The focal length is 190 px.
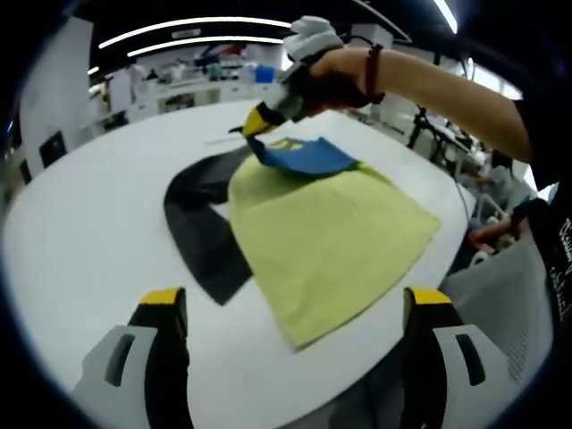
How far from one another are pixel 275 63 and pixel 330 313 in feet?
22.236

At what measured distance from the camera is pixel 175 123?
0.606m

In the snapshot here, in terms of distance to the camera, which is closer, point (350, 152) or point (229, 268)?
point (229, 268)

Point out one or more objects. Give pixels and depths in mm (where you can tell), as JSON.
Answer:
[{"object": "white table", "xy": [80, 223]}, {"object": "dark template", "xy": [201, 237], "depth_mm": 229}, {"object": "garment", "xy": [331, 237], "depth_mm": 262}]

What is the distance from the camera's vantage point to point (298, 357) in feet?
0.459

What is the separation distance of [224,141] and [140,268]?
397 millimetres

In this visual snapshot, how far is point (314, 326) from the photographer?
167mm

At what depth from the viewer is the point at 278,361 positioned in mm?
135

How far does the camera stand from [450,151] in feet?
5.405

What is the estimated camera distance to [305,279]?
209mm

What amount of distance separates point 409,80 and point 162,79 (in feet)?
20.309

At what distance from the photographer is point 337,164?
1.400ft

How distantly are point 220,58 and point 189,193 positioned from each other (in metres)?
6.337

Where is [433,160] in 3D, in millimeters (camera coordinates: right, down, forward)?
(1435, -503, 1519)

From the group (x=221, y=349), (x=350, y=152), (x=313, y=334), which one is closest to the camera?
(x=221, y=349)

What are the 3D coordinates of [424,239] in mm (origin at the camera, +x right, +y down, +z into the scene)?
(232, 54, 277)

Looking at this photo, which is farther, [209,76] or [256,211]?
[209,76]

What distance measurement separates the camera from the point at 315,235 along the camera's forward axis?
0.261 m
